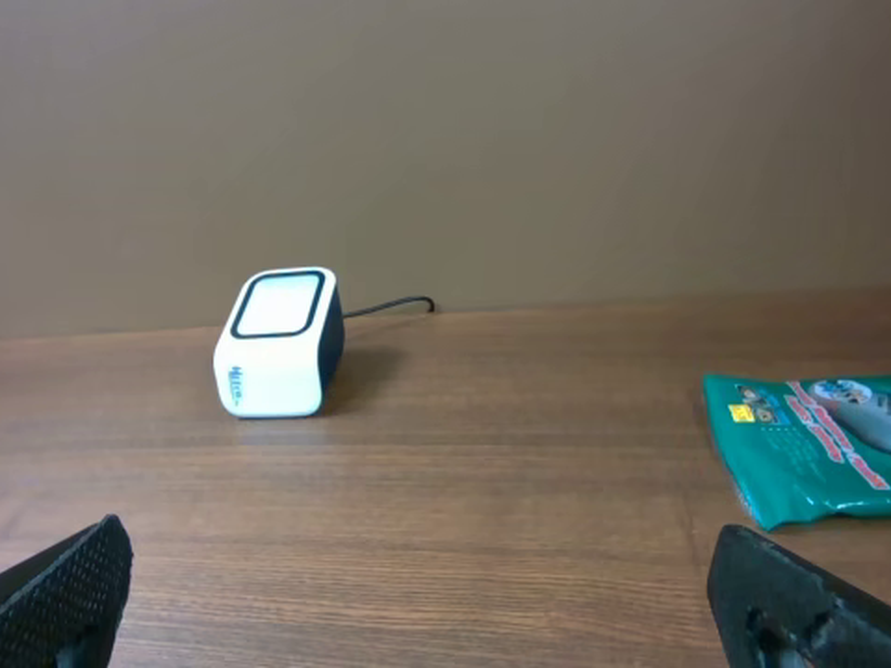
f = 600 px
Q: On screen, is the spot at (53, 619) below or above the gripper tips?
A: below
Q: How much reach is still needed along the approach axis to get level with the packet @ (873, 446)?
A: 22.5 centimeters
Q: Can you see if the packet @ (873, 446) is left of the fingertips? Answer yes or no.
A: no
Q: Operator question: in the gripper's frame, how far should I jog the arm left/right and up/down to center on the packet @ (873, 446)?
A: 26.8 centimeters to the right; 13.8 centimeters down
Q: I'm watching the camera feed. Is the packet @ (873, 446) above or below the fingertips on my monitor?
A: above
